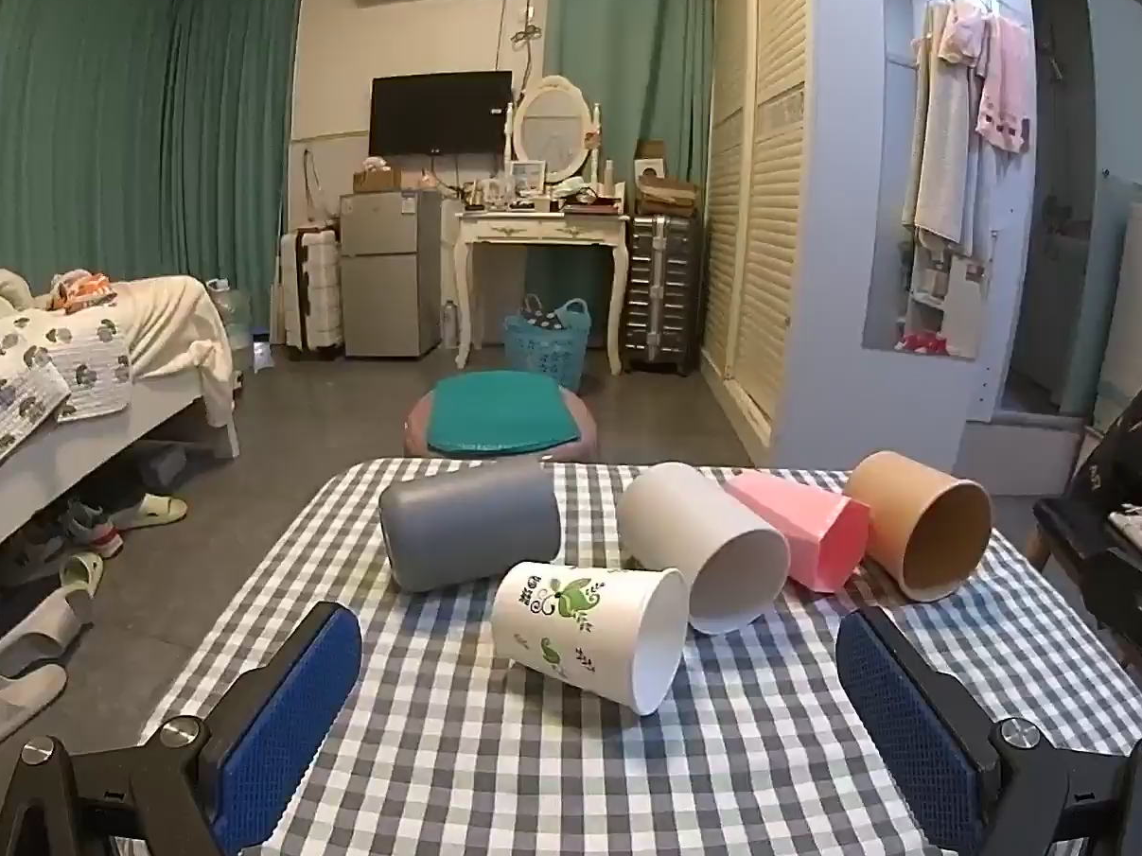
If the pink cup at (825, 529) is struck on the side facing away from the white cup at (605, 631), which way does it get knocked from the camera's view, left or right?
left

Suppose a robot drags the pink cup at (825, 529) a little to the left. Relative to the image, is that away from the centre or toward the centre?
toward the centre

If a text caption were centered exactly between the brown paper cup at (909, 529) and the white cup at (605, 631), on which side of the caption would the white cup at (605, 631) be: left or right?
left

